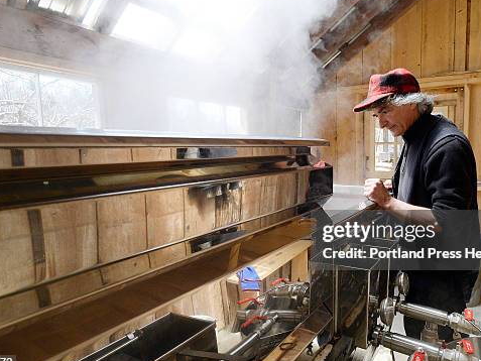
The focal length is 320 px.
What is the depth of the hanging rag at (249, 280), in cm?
85.6
